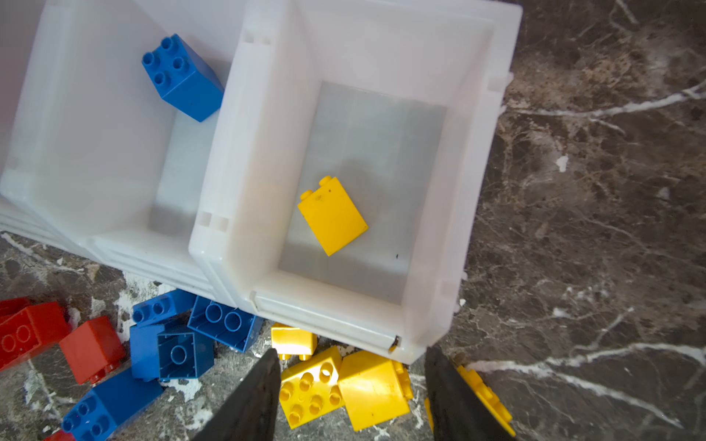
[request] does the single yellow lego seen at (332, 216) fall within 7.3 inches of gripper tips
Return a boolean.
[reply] true
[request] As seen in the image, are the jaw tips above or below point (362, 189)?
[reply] below
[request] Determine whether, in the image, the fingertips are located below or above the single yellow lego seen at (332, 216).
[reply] below
